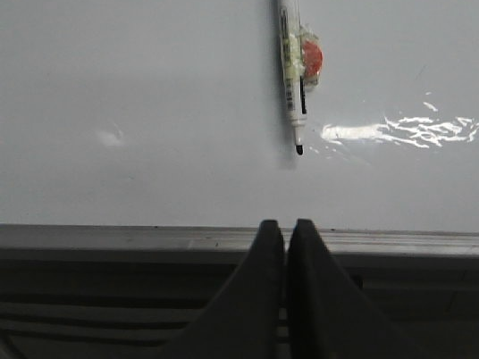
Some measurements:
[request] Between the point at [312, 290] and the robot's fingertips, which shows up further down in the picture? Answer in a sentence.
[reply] In the picture, the point at [312, 290] appears further down.
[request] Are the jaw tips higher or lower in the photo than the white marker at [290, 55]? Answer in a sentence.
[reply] The jaw tips are lower in the photo.
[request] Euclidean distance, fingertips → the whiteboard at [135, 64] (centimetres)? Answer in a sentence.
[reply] Measured from the fingertips, the whiteboard at [135, 64] is 26.4 centimetres away.
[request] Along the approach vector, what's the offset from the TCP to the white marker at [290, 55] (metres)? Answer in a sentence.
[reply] For the fingertips to be even with the white marker at [290, 55], the arm must advance 0.215 metres.
